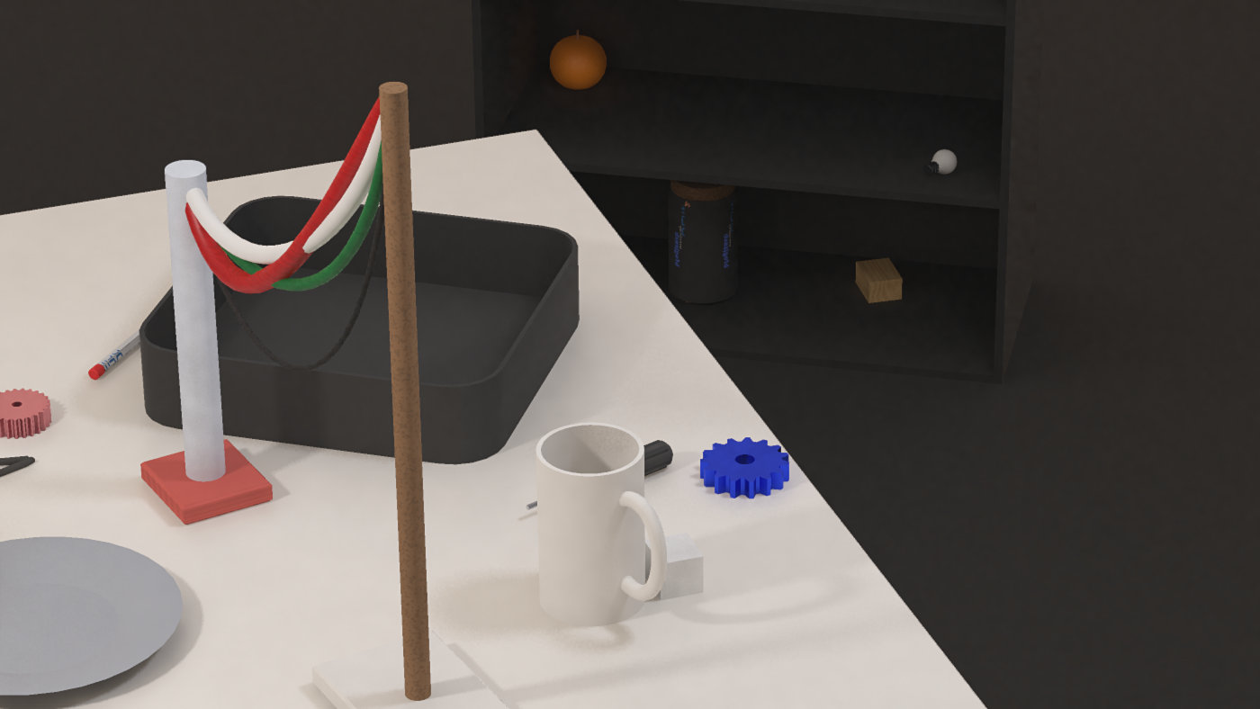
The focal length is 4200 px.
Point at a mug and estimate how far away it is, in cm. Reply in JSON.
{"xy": [595, 525], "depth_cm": 260.9}
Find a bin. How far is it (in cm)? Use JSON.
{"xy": [466, 332], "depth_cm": 298.2}
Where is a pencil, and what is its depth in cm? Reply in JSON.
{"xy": [114, 356], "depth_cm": 294.7}
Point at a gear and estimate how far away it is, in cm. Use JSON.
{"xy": [23, 413], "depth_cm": 286.2}
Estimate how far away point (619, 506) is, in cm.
260.8
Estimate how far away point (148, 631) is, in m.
2.62
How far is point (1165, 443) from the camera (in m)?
4.17
